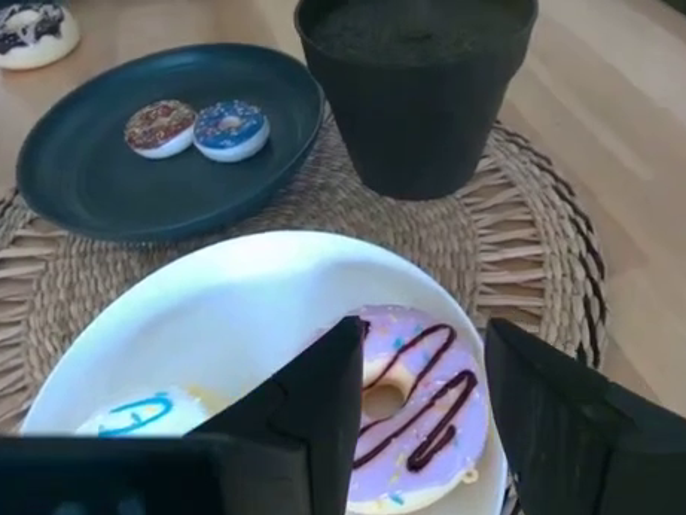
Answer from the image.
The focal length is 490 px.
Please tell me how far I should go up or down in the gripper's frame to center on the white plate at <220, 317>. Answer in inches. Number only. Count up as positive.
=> -2.2
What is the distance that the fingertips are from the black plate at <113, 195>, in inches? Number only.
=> 10.7
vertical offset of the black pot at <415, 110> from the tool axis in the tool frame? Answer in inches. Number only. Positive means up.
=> 1.7
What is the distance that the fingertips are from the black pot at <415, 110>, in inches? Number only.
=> 6.1
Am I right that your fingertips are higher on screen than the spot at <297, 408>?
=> yes
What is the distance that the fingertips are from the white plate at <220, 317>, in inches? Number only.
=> 6.5
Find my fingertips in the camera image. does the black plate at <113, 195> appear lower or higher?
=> higher
